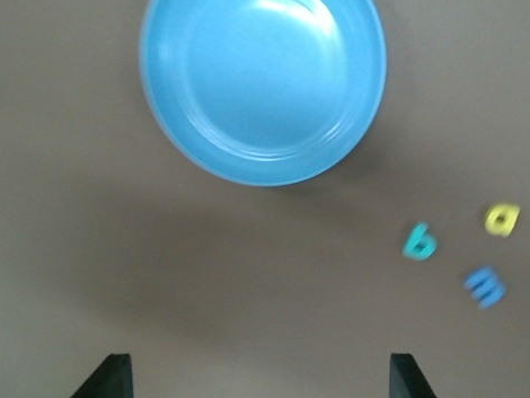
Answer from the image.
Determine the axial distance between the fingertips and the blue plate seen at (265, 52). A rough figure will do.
9 inches
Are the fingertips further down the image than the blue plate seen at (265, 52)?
yes
